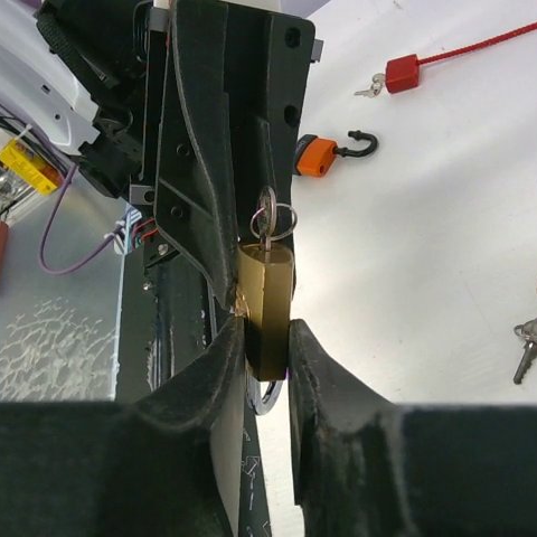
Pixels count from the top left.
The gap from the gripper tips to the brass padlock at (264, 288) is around 0.8 in.
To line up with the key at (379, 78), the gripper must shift right.
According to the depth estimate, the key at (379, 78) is 18.5 in from the camera.
